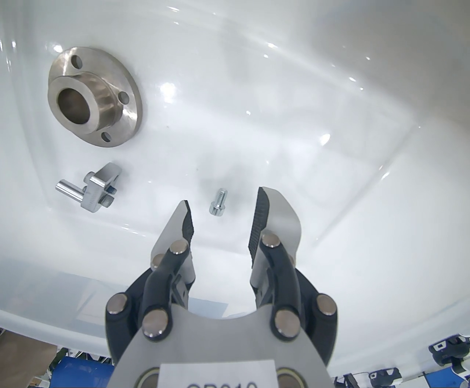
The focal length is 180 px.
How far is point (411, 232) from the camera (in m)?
0.177
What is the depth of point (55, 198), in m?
0.160
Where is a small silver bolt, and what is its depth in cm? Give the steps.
Position in the image: (218, 202)
Edges: (214, 215), (224, 188)
Size in the image = √((224 − 214)² + (215 − 188)²) = 29 px
Physical size ≈ 2.5 cm
Depth = focal length × physical size / size in the image = 180 × 2.5 / 29 = 15.5 cm
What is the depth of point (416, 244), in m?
0.188
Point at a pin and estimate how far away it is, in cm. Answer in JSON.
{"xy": [93, 187], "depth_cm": 12.4}
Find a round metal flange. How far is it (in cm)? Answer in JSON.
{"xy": [94, 106], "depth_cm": 9.3}
